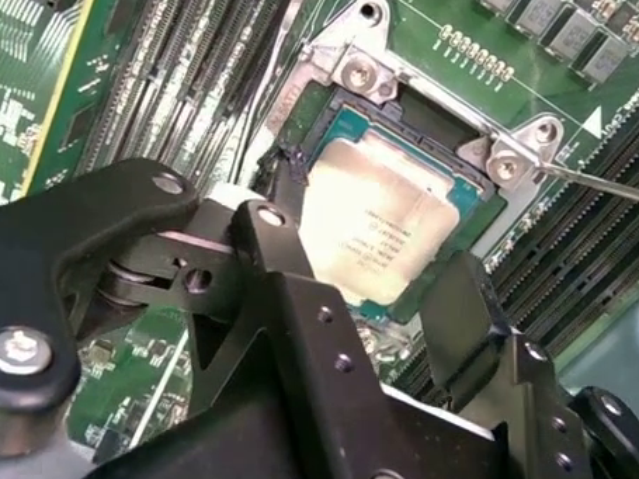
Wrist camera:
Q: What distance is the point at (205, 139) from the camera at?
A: I'd say 0.153 metres.
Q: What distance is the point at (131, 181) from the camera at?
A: I'd say 0.103 metres.
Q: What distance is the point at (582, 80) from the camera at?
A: I'd say 0.143 metres.
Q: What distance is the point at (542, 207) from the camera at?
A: I'd say 0.159 metres.
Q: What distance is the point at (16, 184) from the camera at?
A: I'd say 0.165 metres.
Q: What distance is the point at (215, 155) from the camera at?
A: I'd say 0.155 metres.
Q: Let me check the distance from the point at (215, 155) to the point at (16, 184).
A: approx 0.061 metres
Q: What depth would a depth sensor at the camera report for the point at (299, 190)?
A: That's 0.136 metres.
